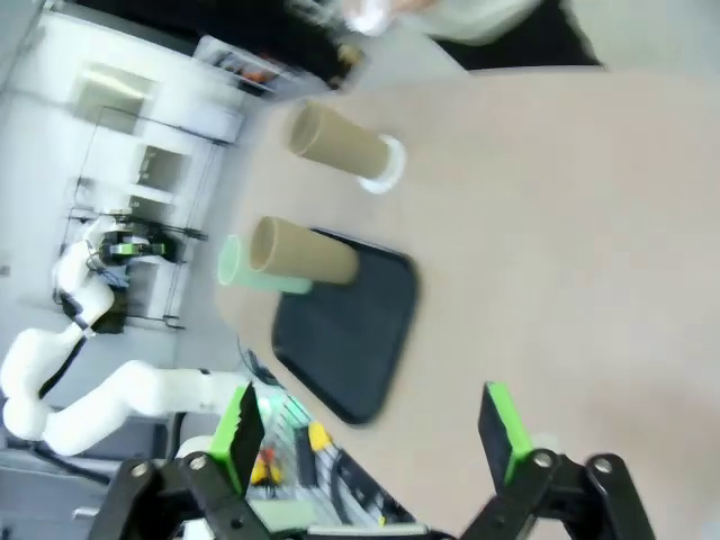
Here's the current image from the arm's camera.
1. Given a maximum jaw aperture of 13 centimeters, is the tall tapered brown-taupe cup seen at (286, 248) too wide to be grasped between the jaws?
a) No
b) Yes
a
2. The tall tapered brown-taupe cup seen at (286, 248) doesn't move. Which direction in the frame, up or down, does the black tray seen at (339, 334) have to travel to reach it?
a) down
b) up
b
